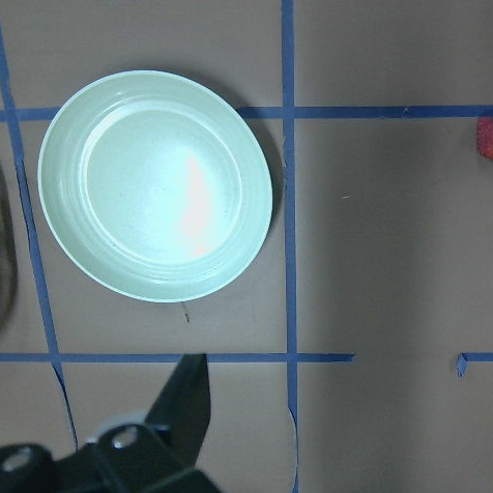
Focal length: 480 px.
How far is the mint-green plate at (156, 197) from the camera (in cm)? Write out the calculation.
True span ≈ 19.7 cm
Edges: (68, 100), (240, 273)
Span in the image = √((240 − 68)² + (273 − 100)²) = 244 px
Depth = focal length × true span ÷ span in the image = 480 × 19.7 ÷ 244 = 38.8 cm
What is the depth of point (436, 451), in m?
0.516
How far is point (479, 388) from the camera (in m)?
0.492
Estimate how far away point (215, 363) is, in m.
0.484
